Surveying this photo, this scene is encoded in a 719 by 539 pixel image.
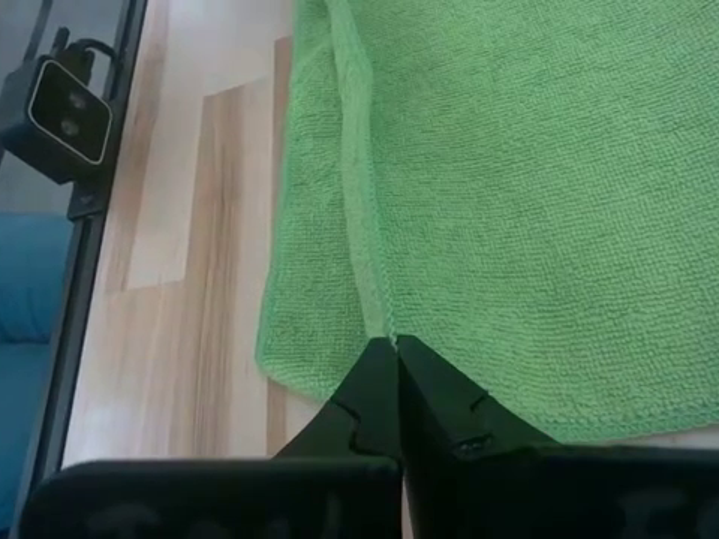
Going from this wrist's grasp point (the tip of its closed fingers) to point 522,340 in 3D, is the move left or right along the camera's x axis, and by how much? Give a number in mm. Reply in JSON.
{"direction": "right", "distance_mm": 46}

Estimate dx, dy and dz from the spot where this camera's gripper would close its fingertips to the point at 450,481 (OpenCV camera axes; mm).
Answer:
(6, 9, -44)

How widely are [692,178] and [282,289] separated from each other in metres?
0.149

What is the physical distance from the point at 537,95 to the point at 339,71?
0.288 ft

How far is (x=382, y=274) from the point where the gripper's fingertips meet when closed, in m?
0.072

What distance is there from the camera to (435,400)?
0.245 feet

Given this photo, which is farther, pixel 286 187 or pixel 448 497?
pixel 286 187

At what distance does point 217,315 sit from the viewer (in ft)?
0.670

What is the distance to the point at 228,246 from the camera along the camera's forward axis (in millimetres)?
218

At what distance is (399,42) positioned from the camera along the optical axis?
231mm

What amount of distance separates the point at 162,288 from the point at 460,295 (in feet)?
0.439

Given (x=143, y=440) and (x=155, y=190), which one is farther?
(x=155, y=190)

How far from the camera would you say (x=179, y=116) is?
0.869 feet

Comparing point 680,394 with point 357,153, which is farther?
point 357,153

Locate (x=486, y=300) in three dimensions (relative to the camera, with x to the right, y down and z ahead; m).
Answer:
(0.043, 0.010, 0.168)

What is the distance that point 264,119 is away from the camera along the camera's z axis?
24.4cm

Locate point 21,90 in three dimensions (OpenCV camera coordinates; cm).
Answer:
(-16.1, -8.6, 22.5)

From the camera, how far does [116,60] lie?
0.302m

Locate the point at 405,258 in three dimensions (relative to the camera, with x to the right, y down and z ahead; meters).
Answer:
(0.017, -0.004, 0.182)

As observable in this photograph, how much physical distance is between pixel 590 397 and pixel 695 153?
3.61 inches

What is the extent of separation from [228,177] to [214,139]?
2.8 cm

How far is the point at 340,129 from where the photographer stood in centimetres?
21.4

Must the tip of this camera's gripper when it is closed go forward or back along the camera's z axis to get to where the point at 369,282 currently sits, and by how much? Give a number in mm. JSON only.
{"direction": "forward", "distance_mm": 67}

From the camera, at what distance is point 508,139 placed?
0.628ft

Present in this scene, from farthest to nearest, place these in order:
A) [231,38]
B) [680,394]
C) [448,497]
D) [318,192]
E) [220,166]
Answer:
[231,38] > [220,166] > [318,192] > [680,394] > [448,497]

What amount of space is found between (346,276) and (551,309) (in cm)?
7.3

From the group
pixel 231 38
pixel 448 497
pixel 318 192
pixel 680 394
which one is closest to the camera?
pixel 448 497
